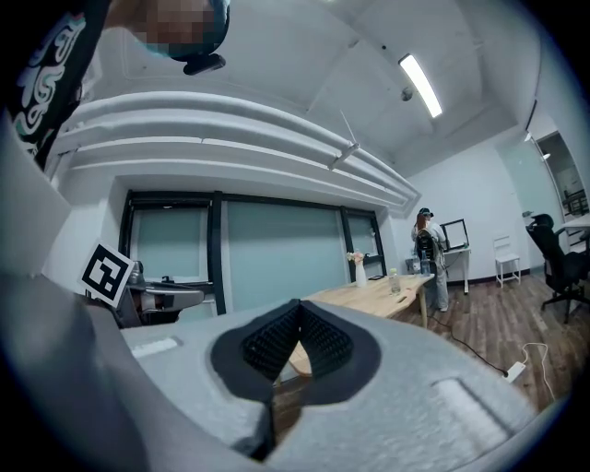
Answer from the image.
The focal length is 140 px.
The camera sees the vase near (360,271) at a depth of 118.6 cm.
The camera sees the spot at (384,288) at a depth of 97.1 cm.
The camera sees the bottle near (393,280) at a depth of 76.8 cm.
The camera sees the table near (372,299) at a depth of 79.1 cm.
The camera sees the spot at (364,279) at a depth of 116.7 cm.
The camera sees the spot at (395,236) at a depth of 225.6 cm.
